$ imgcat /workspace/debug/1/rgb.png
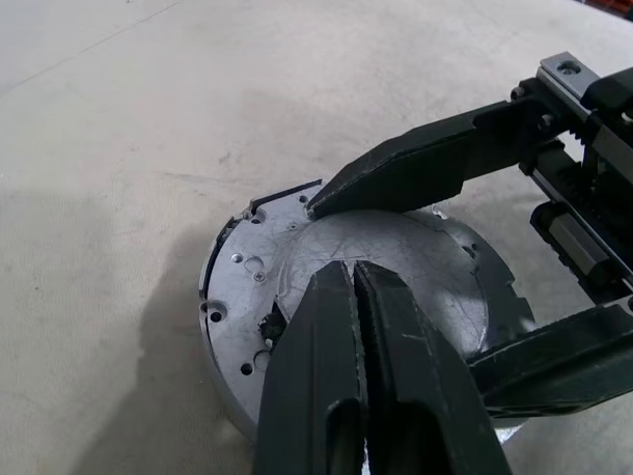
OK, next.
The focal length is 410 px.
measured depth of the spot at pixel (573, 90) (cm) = 11.0
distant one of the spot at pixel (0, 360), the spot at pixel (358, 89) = spot at pixel (358, 89)
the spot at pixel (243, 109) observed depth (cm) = 21.2
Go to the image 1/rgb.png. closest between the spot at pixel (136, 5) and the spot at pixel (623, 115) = spot at pixel (623, 115)
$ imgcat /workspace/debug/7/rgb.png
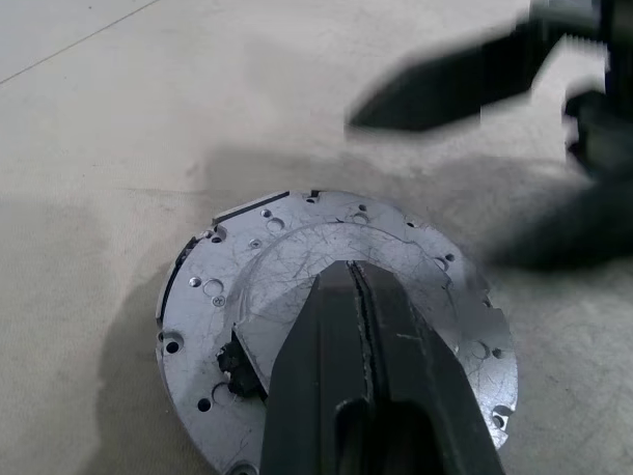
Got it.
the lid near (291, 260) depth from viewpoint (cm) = 11.1
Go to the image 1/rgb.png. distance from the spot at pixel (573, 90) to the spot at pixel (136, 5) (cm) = 25.9
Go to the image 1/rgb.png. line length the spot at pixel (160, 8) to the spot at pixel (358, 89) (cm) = 14.1
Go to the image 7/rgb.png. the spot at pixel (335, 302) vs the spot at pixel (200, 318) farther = spot at pixel (200, 318)
